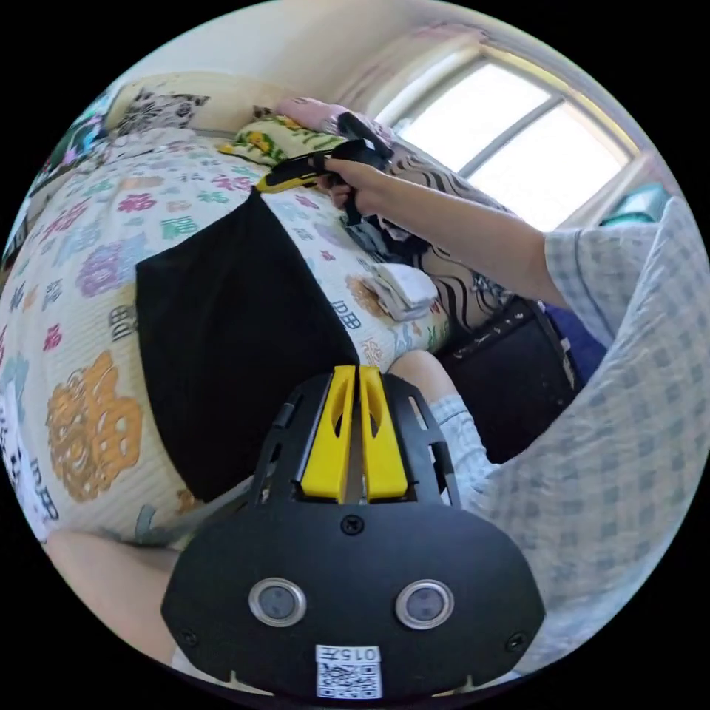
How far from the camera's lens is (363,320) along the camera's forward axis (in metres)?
0.558

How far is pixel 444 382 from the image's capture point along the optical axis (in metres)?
0.454

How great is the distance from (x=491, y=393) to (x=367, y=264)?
2.233 feet

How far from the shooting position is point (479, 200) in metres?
0.772

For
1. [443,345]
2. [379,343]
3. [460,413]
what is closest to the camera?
[460,413]

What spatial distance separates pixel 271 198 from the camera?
0.642 meters

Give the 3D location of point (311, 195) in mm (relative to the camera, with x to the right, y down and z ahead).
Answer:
(-246, -903, 898)

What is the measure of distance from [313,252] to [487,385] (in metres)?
0.754

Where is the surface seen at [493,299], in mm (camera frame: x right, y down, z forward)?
(708, -320, 910)

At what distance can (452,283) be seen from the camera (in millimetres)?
956

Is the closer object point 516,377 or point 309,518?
point 309,518

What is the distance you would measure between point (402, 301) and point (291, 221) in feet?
1.608

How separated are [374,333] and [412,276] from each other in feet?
1.014

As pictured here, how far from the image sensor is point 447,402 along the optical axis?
15.68 inches

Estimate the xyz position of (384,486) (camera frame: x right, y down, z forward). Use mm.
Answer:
(9, 41, 61)

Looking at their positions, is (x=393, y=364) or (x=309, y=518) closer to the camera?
(x=309, y=518)

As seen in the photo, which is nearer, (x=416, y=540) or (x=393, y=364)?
(x=416, y=540)

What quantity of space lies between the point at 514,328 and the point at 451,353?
0.910 feet

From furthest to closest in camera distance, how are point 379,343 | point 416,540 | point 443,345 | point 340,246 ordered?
point 443,345 > point 340,246 > point 379,343 > point 416,540

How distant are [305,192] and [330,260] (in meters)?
0.671

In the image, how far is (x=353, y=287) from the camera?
0.615 meters

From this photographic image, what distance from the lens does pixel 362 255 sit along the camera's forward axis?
31.01 inches

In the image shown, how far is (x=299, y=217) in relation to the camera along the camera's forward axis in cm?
67.3
